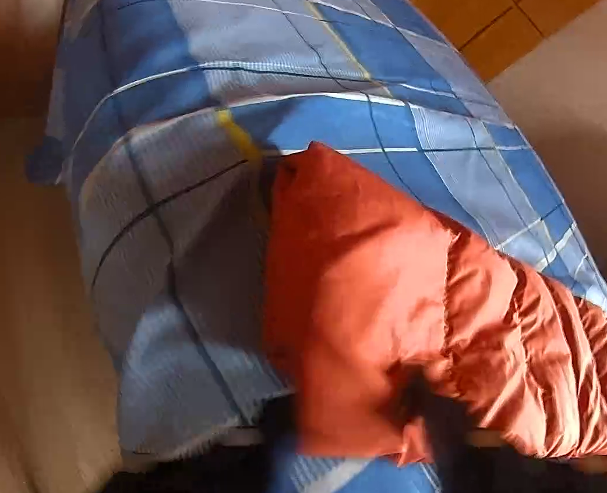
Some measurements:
Who is nearer to the camera, the surface at (555, 202) or the surface at (350, 87)?
surface at (350, 87)
